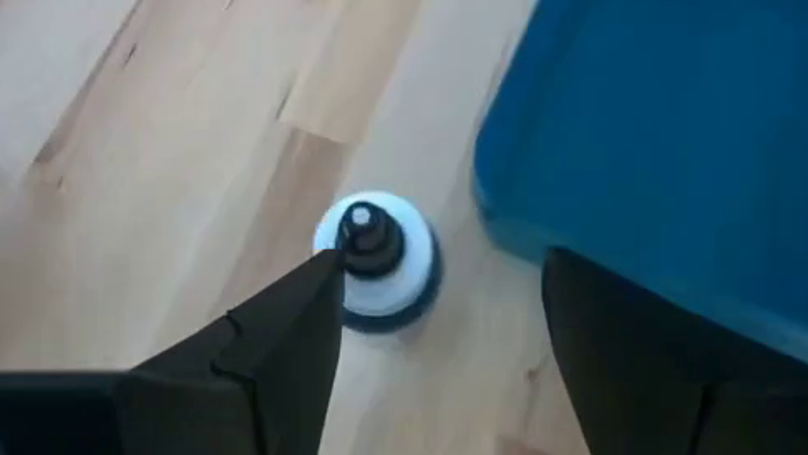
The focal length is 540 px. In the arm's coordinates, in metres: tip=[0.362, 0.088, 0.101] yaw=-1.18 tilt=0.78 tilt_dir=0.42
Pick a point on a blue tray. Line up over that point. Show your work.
Blue tray: pixel (702, 140)
Going straight down, the gripper lands at: (434, 347)
Gap right in the picture ≈ 0.117 m
Gap up in the picture ≈ 0.083 m
Picture right, in the arm's axes = (cos(yaw), sin(yaw)) = (cos(-1.18), sin(-1.18)) = (0.381, -0.925)
Picture up, in the arm's axes = (-sin(yaw), cos(yaw)) = (0.925, 0.381)
Move = gap right × picture right + gap up × picture up = 0.117 × (0.381, -0.925) + 0.083 × (0.925, 0.381) = (0.121, -0.077) m
Goal = tip + move = (0.362, 0.088) + (0.121, -0.077) = (0.483, 0.011) m
Distance to move = √(0.121² + (-0.077)²) = 0.143 m
Lined up before moving (within 0.02 m)? 0.143 ≥ 0.02, so no
